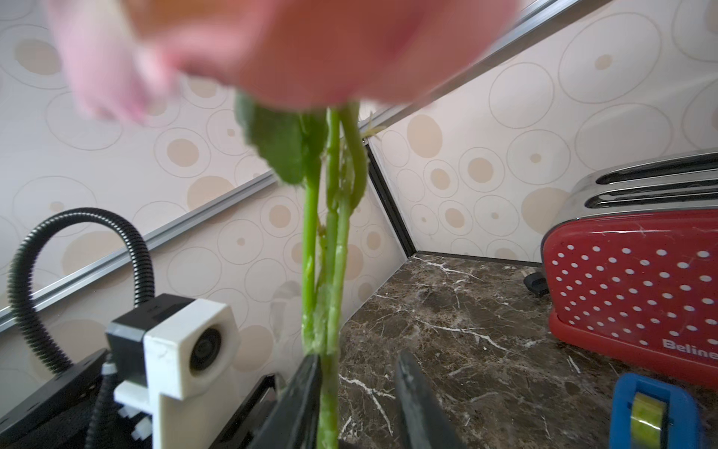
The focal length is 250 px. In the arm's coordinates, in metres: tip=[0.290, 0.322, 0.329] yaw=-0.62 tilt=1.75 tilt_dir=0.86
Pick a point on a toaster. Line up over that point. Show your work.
Toaster: pixel (629, 245)
Going straight down, the gripper lands at: (359, 366)
Offset right in the picture ~ 0.245 m
Offset up in the picture ~ 0.172 m
Picture right, in the arm's axes = (cos(yaw), sin(yaw)) = (cos(-0.62), sin(-0.62)) = (0.814, -0.581)
Picture up, in the arm's axes = (-sin(yaw), cos(yaw)) = (0.581, 0.814)
Move = offset right * picture right + offset up * picture up = 0.245 * (0.814, -0.581) + 0.172 * (0.581, 0.814) = (0.299, -0.002) m
Goal = tip + move = (0.290, 0.322) + (0.299, -0.002) = (0.589, 0.320) m
Length of the move = sqrt(0.299**2 + (-0.002)**2) = 0.299 m
Lined up before moving (within 0.02 m)? 0.299 >= 0.02, so no
